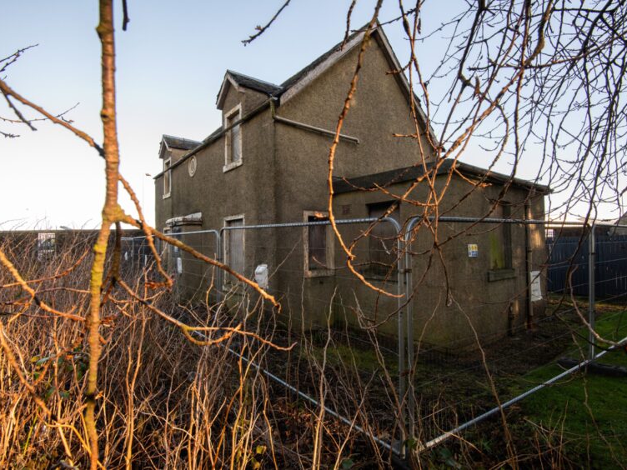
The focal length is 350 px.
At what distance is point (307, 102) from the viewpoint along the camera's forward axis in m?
9.18

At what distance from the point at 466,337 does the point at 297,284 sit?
12.4 ft

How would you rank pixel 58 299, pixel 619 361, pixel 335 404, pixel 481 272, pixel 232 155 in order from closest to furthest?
pixel 335 404 → pixel 58 299 → pixel 619 361 → pixel 481 272 → pixel 232 155

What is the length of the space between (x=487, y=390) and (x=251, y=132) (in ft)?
25.2

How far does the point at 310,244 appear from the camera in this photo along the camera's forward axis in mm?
8665

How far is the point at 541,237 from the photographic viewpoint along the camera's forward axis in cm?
822

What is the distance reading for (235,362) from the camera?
4.56 metres

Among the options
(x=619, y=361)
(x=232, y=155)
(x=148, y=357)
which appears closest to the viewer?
(x=148, y=357)

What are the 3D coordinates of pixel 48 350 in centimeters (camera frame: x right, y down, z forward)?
(-220, 95, 281)

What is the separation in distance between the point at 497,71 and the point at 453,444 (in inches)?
119

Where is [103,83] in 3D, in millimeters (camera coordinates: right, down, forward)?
(-361, -261, 586)

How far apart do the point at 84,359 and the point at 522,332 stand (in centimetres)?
810

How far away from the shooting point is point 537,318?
805 cm

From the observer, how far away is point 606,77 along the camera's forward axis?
83.2 inches

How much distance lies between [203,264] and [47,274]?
5.66 meters

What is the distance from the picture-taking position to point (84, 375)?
2.63 metres

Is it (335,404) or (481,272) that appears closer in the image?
(335,404)

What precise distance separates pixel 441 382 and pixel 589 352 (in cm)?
240

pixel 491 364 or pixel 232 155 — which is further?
pixel 232 155

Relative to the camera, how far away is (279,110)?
28.2ft

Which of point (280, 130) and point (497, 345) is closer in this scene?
point (497, 345)

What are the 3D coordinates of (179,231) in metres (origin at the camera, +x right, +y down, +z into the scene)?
(-4.99, -0.15, 12.72)

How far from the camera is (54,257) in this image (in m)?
4.98
